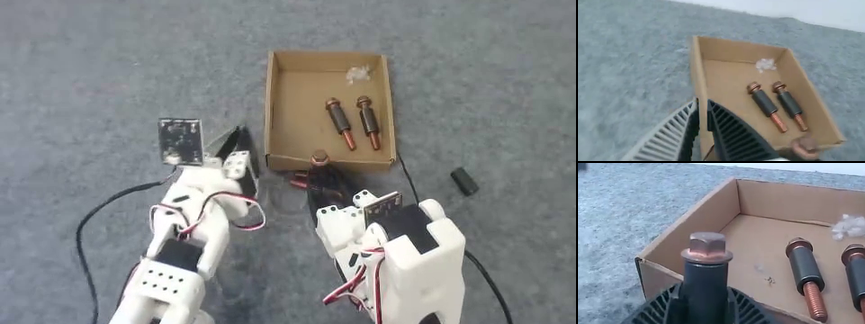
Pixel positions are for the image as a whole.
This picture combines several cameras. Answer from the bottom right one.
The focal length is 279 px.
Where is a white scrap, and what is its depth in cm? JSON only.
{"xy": [854, 225], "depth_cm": 24.4}
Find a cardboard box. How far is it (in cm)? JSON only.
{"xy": [807, 206], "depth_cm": 26.8}
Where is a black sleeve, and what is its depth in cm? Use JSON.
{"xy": [703, 292], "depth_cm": 10.9}
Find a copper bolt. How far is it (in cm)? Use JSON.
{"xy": [707, 244], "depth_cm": 10.7}
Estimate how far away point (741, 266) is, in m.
0.226
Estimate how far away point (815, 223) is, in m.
0.272
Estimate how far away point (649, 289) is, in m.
0.178
